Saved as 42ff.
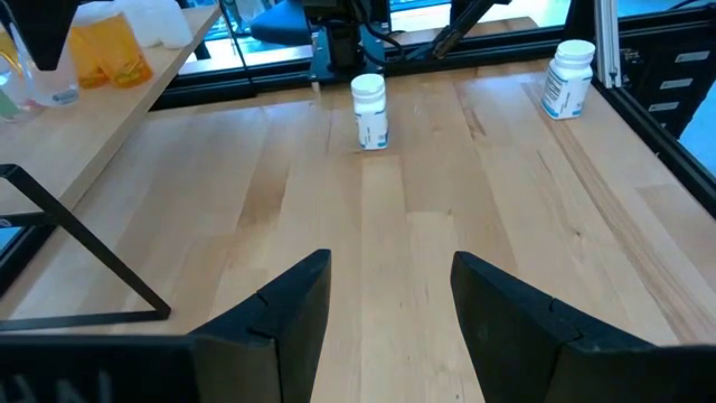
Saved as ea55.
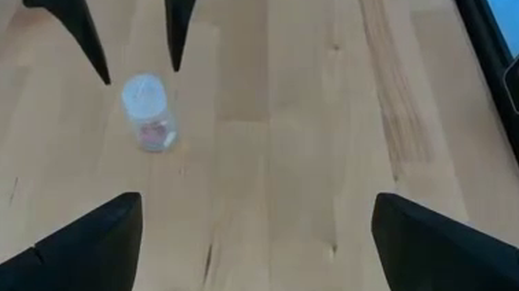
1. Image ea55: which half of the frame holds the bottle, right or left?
left
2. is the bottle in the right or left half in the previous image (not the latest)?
right
